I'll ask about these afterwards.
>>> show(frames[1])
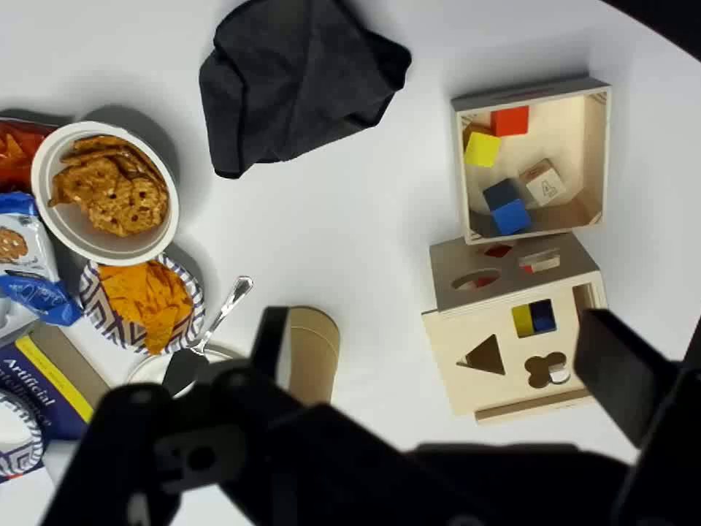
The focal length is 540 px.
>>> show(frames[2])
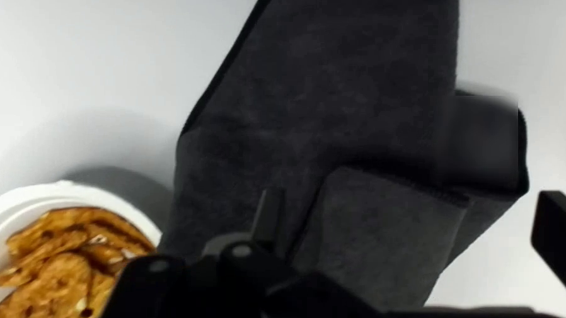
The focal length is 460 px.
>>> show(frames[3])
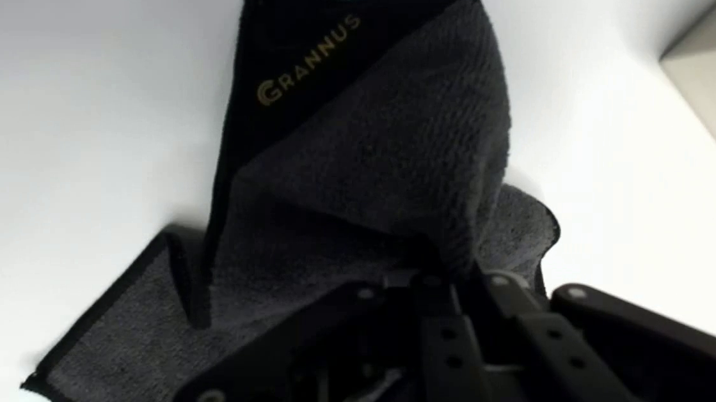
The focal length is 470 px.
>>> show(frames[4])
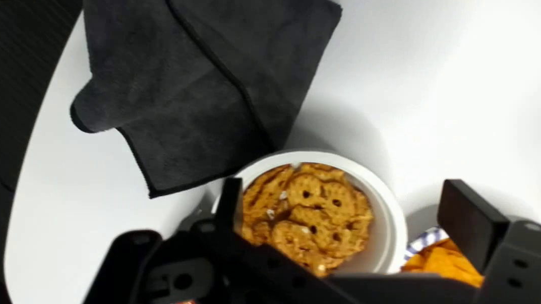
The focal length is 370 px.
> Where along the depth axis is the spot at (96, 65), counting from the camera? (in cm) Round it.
27 cm.
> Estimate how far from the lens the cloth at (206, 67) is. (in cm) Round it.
30 cm.
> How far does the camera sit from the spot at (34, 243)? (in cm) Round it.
40 cm.
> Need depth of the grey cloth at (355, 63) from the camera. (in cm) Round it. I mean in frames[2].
26 cm.
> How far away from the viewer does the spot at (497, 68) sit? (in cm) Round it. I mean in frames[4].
29 cm.
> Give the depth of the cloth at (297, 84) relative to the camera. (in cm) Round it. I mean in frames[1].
51 cm.
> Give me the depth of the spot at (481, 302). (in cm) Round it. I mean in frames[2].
29 cm.
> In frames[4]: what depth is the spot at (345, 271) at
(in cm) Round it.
32 cm.
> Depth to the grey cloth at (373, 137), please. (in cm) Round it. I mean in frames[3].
15 cm.
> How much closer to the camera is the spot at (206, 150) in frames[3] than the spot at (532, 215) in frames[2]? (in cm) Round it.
7 cm.
